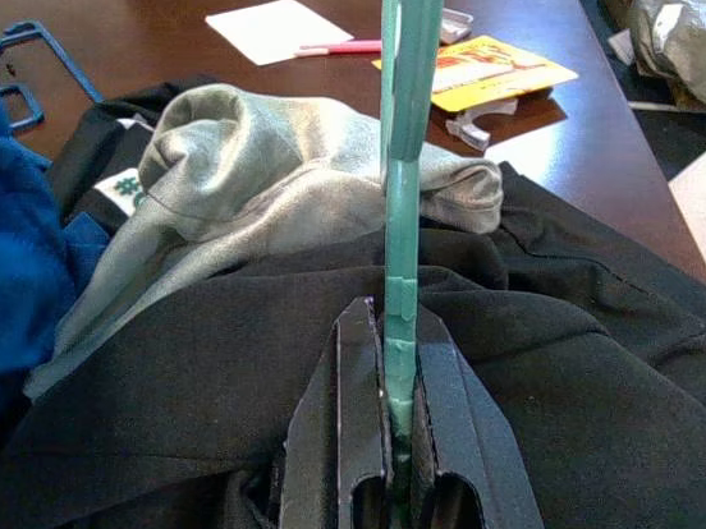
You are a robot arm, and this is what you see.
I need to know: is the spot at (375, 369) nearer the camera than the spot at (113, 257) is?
Yes

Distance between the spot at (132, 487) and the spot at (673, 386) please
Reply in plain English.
As the crow flies, the spot at (132, 487) to the spot at (673, 386) is 14.9 cm.

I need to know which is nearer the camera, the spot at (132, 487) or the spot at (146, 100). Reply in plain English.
Looking at the spot at (132, 487) and the spot at (146, 100), the camera sits closer to the spot at (132, 487).

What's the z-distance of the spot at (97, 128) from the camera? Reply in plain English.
Along the camera's viewing axis, the spot at (97, 128) is 31.8 cm out.

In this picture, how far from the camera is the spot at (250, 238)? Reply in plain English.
From the lens, the spot at (250, 238) is about 17.8 cm away.

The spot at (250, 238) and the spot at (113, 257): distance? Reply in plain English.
The Euclidean distance from the spot at (250, 238) to the spot at (113, 257) measures 4.8 cm.

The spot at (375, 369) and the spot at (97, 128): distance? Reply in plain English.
Going straight from the spot at (375, 369) to the spot at (97, 128) covers 30.5 cm.

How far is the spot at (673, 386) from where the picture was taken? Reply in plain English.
The depth of the spot at (673, 386) is 15.0 cm.

